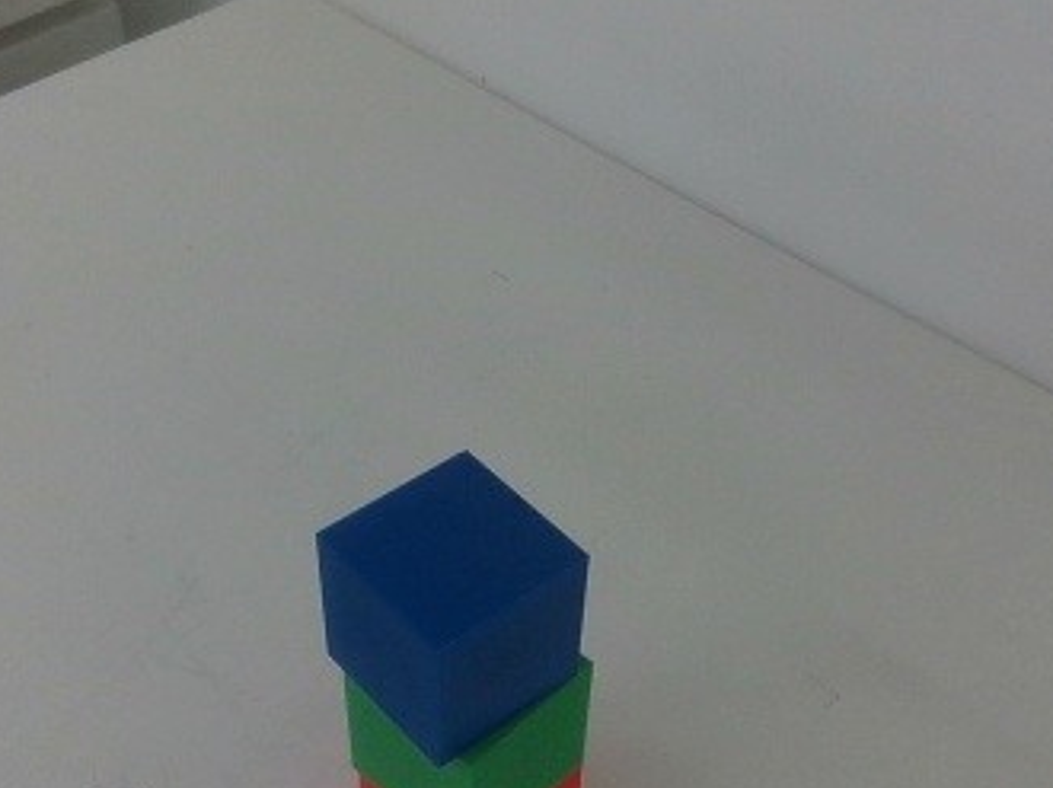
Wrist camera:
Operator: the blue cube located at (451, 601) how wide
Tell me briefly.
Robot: Close to 6.9 cm.
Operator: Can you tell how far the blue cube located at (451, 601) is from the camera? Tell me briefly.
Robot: I'd say 36.5 cm.
